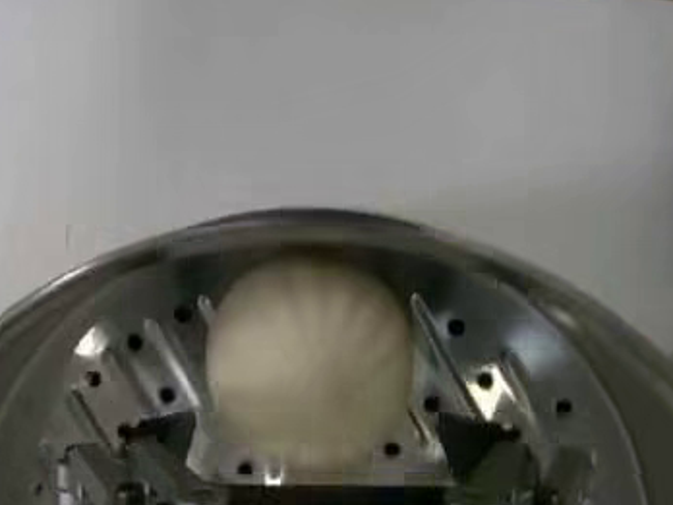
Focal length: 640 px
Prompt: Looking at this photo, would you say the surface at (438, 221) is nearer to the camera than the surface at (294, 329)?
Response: no

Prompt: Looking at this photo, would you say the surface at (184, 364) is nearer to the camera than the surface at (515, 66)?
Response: yes

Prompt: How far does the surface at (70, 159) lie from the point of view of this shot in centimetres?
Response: 38.4

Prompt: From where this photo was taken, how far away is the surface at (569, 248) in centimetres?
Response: 40.7

